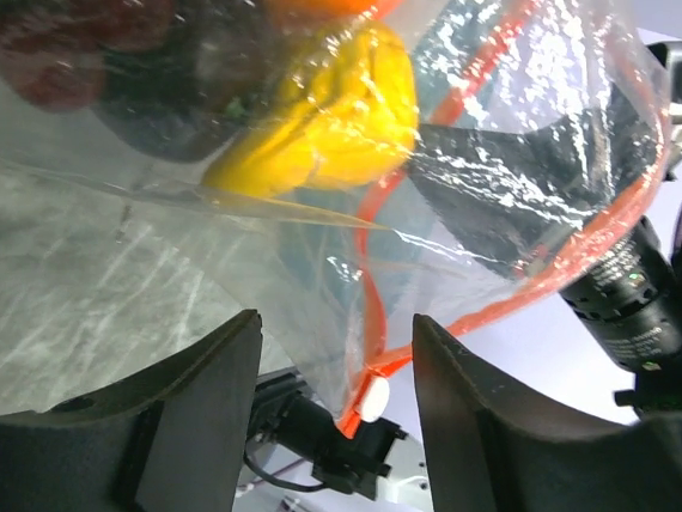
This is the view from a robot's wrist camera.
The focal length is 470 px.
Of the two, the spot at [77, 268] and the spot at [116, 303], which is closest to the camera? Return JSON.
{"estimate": "spot at [77, 268]"}
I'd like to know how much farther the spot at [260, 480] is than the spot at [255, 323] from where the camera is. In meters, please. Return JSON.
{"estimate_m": 0.452}
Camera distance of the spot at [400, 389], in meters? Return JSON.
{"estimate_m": 0.832}
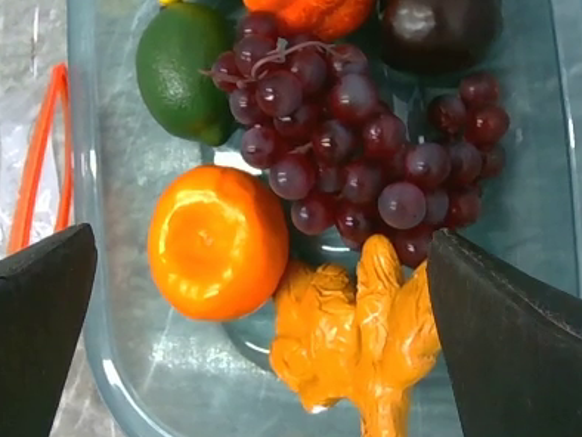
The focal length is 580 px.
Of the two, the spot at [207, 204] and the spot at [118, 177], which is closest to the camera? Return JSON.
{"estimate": "spot at [207, 204]"}
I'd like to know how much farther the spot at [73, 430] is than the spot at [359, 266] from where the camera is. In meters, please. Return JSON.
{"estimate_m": 0.143}
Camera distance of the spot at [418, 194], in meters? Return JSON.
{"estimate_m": 0.251}
